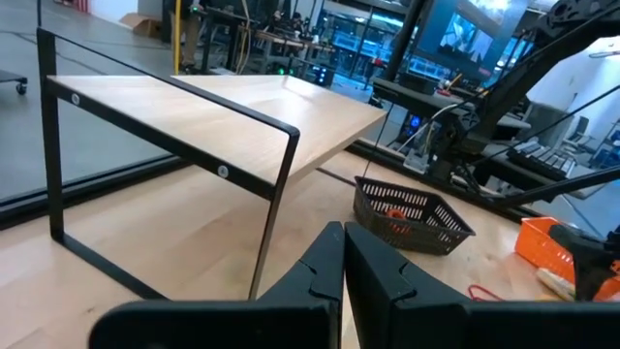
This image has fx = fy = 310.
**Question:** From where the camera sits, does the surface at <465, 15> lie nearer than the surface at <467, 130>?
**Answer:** No.

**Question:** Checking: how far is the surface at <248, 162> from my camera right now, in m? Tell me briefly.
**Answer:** The surface at <248, 162> sits about 0.197 m away.

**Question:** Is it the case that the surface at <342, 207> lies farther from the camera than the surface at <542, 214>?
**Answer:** No.

